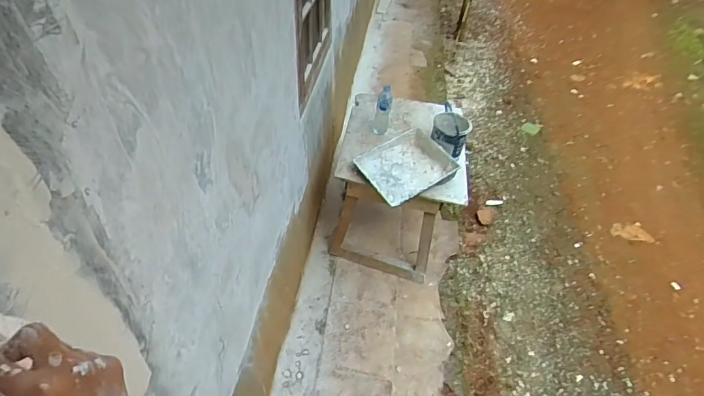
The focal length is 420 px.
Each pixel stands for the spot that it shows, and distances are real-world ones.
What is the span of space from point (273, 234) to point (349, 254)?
31.84 inches

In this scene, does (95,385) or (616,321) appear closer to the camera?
(95,385)

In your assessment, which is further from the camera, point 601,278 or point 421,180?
point 601,278

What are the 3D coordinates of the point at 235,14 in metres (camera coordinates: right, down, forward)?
(-0.225, -0.355, 0.816)

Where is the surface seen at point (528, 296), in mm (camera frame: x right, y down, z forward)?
(909, 507, 2179)

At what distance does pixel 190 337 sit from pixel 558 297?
1964 mm

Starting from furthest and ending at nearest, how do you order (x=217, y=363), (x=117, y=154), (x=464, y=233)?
(x=464, y=233), (x=217, y=363), (x=117, y=154)

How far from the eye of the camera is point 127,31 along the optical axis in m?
0.50

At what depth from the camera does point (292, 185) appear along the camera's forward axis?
1.51 m

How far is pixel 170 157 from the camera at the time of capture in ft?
2.08

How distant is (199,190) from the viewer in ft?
2.45

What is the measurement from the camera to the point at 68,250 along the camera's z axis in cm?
44.5

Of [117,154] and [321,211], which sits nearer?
[117,154]

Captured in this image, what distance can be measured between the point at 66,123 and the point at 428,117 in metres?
1.84

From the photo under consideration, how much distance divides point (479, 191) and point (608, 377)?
1259 millimetres

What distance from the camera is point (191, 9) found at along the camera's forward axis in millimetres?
640

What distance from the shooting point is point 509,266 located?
2279 millimetres

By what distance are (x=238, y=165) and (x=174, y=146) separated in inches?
10.94

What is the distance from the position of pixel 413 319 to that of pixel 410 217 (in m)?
0.58

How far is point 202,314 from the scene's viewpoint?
82.9 centimetres

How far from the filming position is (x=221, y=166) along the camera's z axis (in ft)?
2.71

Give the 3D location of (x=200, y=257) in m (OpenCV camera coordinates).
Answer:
(-0.281, 0.111, 0.782)

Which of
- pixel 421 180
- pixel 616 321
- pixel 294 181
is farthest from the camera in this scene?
pixel 616 321
